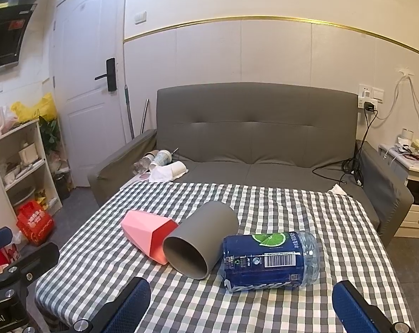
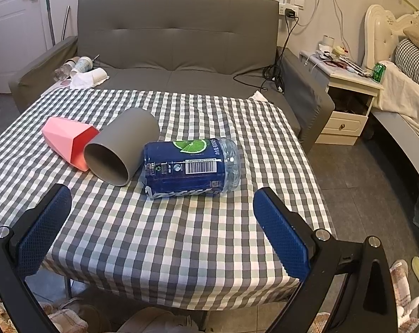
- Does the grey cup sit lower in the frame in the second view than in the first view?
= no
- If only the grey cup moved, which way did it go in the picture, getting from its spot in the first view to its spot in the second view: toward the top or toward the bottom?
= toward the top
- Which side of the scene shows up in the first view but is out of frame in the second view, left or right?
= left
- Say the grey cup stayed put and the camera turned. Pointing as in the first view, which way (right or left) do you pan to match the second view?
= right
